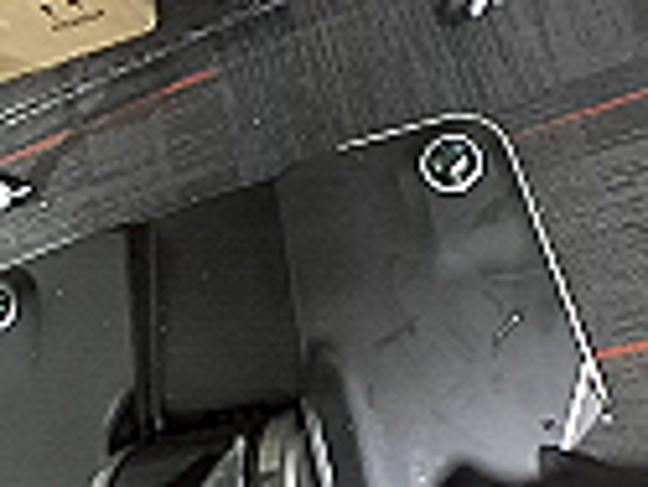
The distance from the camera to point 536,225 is 382 millimetres.
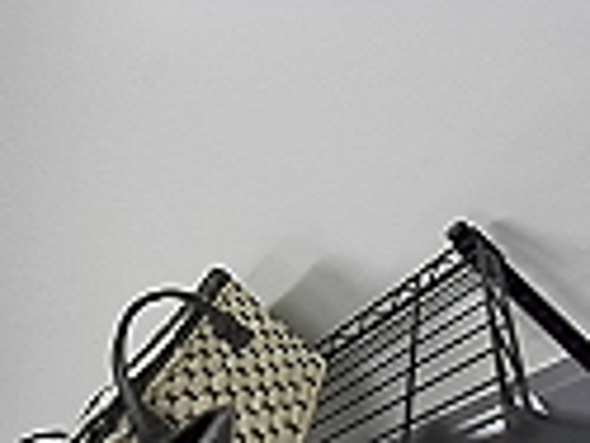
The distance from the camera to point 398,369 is 591 millimetres.
